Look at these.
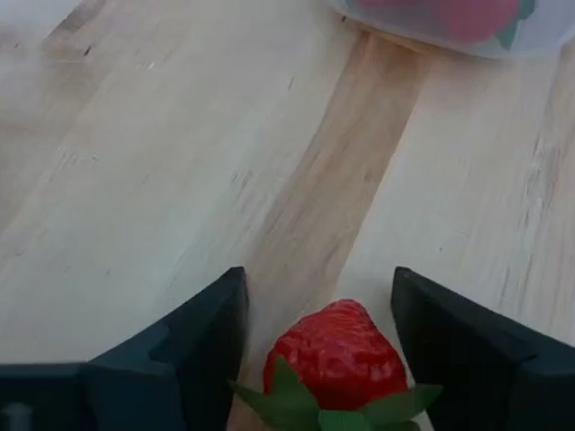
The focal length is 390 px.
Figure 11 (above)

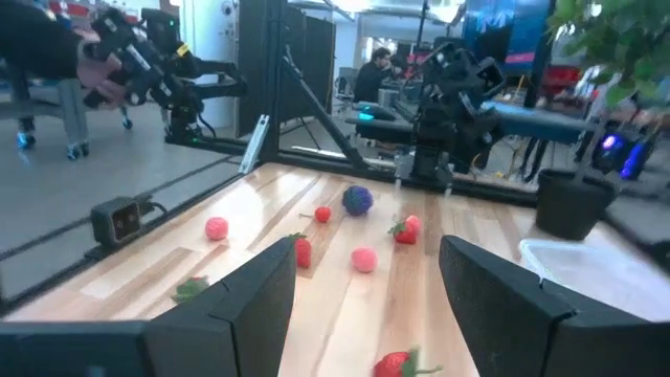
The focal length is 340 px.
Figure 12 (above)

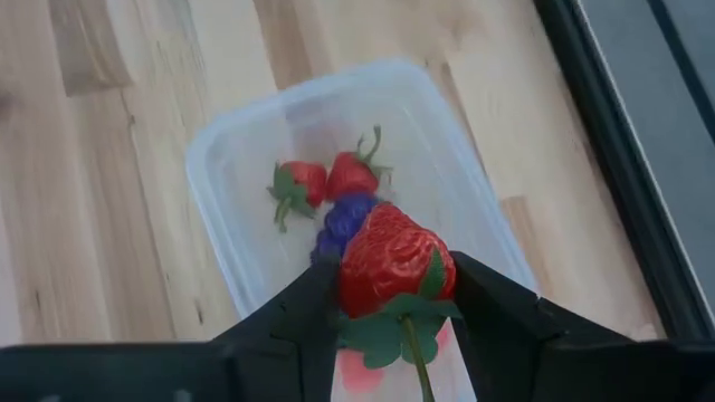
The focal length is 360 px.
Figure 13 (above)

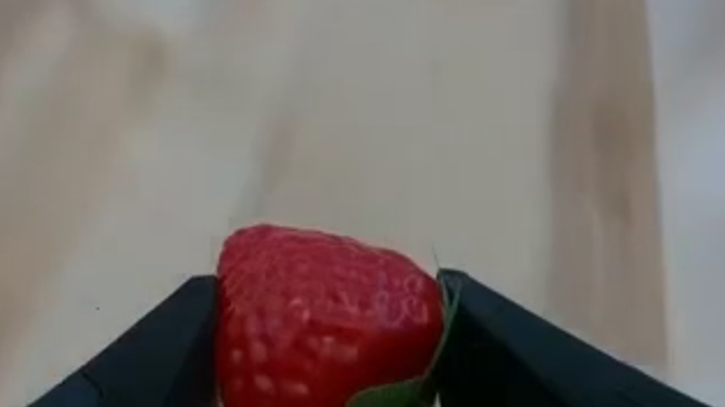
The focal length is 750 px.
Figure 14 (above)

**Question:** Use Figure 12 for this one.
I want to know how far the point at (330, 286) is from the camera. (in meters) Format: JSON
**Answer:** {"estimate_m": 0.390}

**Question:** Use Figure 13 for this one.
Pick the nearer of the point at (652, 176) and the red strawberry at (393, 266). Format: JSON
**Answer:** {"estimate": "red strawberry at (393, 266)"}

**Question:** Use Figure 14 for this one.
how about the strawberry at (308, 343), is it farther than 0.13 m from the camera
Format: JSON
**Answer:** {"estimate": false}

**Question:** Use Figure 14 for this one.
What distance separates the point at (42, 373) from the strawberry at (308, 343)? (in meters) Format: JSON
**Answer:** {"estimate_m": 0.123}

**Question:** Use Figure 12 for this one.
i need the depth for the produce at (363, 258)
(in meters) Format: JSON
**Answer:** {"estimate_m": 0.421}

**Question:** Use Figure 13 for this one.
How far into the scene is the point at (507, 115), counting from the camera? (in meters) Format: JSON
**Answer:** {"estimate_m": 0.280}

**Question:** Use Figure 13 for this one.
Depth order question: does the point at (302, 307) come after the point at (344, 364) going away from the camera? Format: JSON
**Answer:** {"estimate": false}

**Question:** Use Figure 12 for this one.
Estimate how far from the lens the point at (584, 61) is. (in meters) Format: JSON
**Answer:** {"estimate_m": 0.522}

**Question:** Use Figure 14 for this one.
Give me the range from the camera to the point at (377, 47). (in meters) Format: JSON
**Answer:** {"estimate_m": 0.280}

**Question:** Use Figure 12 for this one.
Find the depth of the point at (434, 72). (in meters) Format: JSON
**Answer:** {"estimate_m": 0.541}

